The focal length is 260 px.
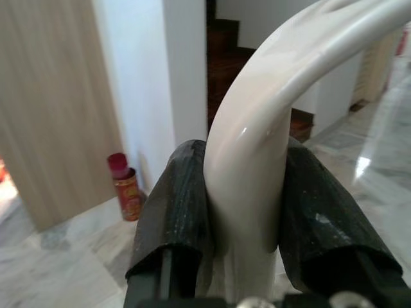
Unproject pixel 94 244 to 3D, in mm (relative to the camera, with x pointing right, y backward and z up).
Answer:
(-440, -1029, -376)

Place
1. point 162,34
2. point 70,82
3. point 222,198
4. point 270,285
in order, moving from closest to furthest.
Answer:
point 222,198, point 270,285, point 162,34, point 70,82

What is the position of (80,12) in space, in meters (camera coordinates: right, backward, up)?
(-0.431, -0.890, 0.472)

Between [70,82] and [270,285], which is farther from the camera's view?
[70,82]

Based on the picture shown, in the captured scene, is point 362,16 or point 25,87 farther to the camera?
point 25,87

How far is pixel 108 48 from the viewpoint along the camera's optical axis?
3.071 ft

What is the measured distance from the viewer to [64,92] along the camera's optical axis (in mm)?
948

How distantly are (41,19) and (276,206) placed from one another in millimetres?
1039

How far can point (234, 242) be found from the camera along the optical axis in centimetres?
6.8

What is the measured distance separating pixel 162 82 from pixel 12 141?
22.58 inches

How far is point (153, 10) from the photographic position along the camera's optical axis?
709 millimetres

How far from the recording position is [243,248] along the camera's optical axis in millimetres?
70

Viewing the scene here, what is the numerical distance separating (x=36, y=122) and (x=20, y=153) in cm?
12.7

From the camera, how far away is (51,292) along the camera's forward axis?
2.826ft

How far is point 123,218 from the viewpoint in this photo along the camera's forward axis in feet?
3.788

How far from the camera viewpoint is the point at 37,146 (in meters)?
0.952

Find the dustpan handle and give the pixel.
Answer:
[256,140]
